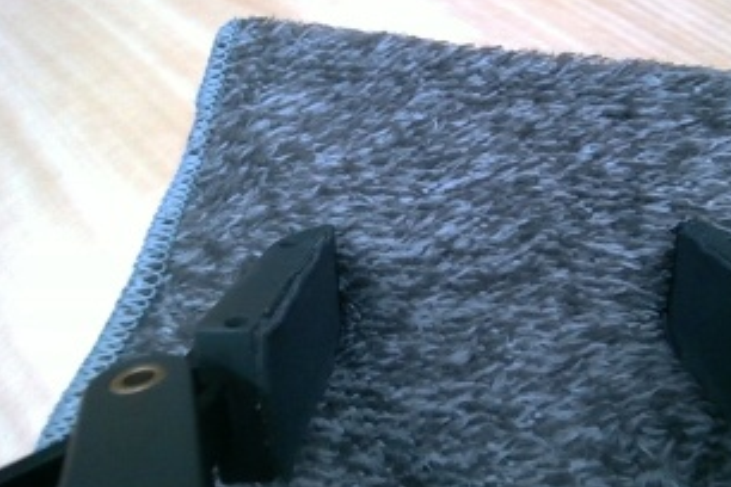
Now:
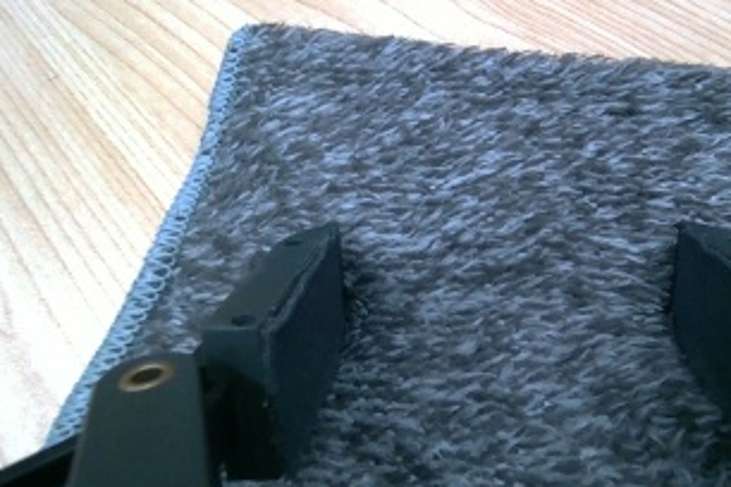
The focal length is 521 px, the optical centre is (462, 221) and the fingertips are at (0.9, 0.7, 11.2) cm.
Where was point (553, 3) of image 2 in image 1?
[510, 4]
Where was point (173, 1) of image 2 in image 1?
[113, 2]
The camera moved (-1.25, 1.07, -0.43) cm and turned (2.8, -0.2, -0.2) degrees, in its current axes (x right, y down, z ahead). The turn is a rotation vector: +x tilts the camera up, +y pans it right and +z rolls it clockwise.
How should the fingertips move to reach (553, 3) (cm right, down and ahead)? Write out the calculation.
Same point in image 1: (510, 4)
Lens distortion: small
Without the rotation = (510, 4) rotated by (-2.8, 0.2, 0.2) degrees = (512, 33)
Shift in x = 512 − 553 = -41 px
Pixels from centre = 512 − 462 = 50 px
Depth = (focal length × move right − pixels from centre × move ahead) / shift = (521 × (-1.25) − 50 × (-0.43)) / (-41) = (-651.25 − (-21.5)) / (-41) = -629.75 / (-41) = 15.4 cm
Right of the camera = (x − centre x) × depth / focal length = (553 − 462) × 15.4 / 521 = 2.7 cm
Down from the camera = (y − centre y) × depth / focal length = (3 − 221) × 15.4 / 521 = -6.4 cm
From the fingertips = (right, down, depth) − fingertips = (2.7, -6.4, 15.4) − (0.9, 0.7, 11.2) = (1.8, -7.1, 4.2) cm
Between the fingers? no
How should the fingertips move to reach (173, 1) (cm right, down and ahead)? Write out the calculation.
Same point in image 1: (113, 2)
Lens distortion: small
Without the rotation = (113, 2) rotated by (-2.8, 0.2, 0.2) degrees = (123, 31)
Shift in x = 123 − 173 = -50 px
Pixels from centre = 123 − 462 = -339 px
Depth = (focal length × move right − pixels from centre × move ahead) / shift = (521 × (-1.25) − (-339) × (-0.43)) / (-50) = (-651.25 − 145.77) / (-50) = -797.02 / (-50) = 15.9 cm
Right of the camera = (x − centre x) × depth / focal length = (173 − 462) × 15.9 / 521 = -8.8 cm
Down from the camera = (y − centre y) × depth / focal length = (1 − 221) × 15.9 / 521 = -6.7 cm
From the fingertips = (right, down, depth) − fingertips = (-8.8, -6.7, 15.9) − (0.9, 0.7, 11.2) = (-9.7, -7.4, 4.7) cm
Between the fingers? no
